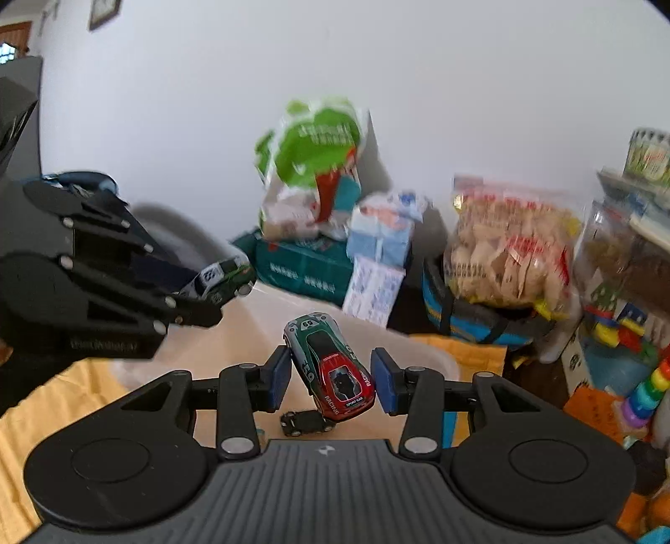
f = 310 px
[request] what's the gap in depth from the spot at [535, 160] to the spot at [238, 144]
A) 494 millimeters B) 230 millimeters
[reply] B
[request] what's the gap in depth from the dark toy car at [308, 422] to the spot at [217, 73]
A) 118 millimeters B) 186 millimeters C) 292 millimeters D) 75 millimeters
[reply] C
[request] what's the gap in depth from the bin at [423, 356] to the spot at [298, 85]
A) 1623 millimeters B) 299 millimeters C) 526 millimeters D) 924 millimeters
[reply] B
